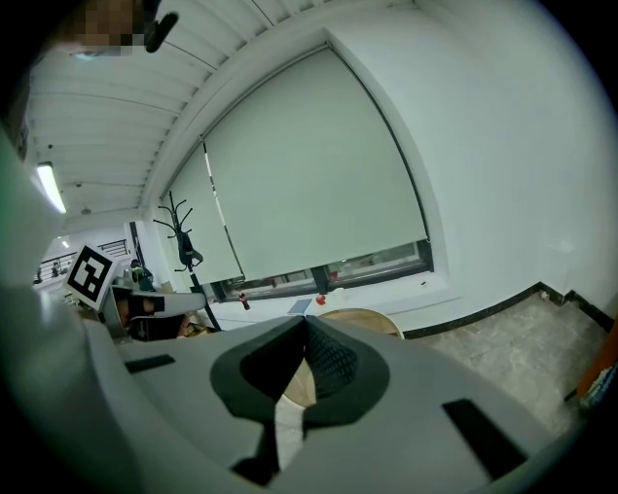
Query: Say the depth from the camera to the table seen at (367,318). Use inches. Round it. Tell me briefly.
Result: Close to 30in.
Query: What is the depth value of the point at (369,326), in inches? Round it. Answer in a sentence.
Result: The point at (369,326) sits about 29in away.
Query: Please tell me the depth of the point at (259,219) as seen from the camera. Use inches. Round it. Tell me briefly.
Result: 51in, roughly.
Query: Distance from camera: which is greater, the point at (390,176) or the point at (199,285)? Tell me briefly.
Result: The point at (199,285), by depth.
